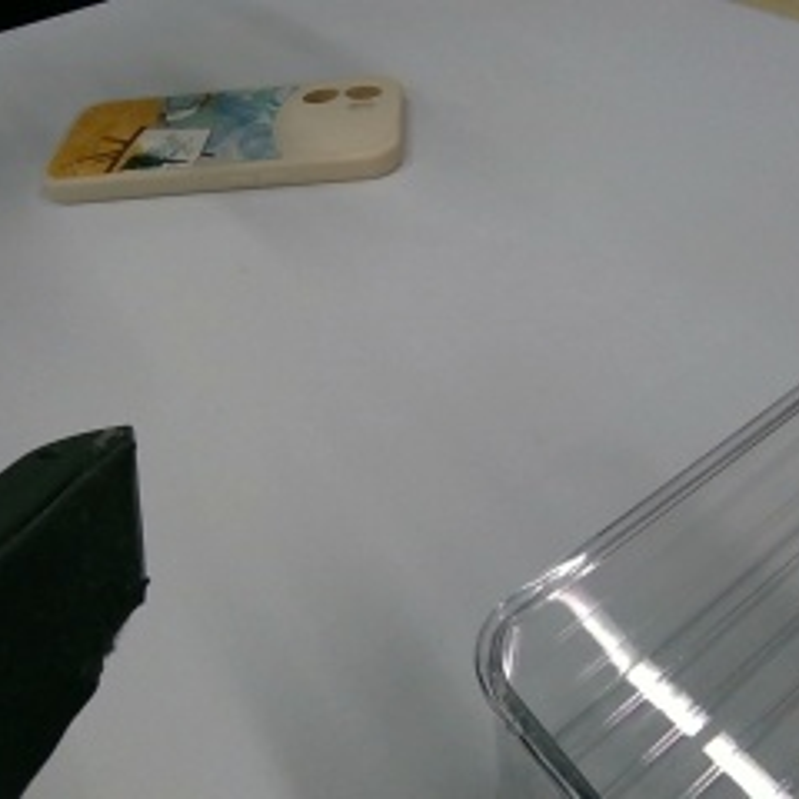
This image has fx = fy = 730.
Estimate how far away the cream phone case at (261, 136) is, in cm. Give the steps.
True size ≈ 16.6 cm
Edge pixels: (55, 156), (399, 124)
Size in the image = sqrt((399 - 55)^2 + (156 - 124)^2) = 345 px
Distance from the camera = focal length * true size / size in the image = 730 * 16.6 / 345 = 35.1 cm
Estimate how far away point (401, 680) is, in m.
0.174
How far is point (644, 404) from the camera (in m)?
0.220
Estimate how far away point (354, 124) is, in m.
0.336
